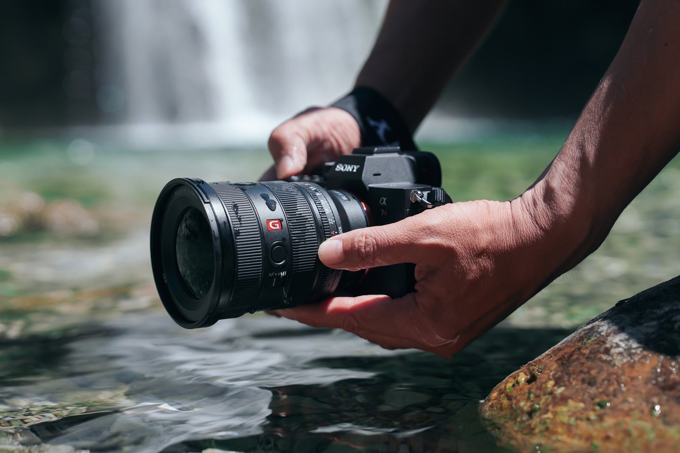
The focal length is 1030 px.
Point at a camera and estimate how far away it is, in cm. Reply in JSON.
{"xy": [284, 234], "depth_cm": 60.5}
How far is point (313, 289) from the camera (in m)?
0.630
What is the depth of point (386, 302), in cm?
63.1
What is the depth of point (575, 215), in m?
0.582
